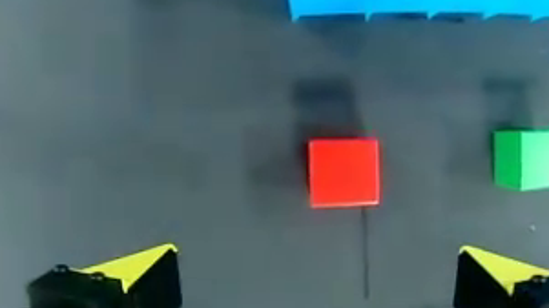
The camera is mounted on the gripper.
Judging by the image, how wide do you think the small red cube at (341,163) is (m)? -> roughly 0.030 m
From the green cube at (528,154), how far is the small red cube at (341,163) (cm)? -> Straight line: 9.2 cm.
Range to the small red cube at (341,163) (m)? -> I'd say 0.164 m.
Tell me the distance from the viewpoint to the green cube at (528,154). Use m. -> Around 0.166 m.
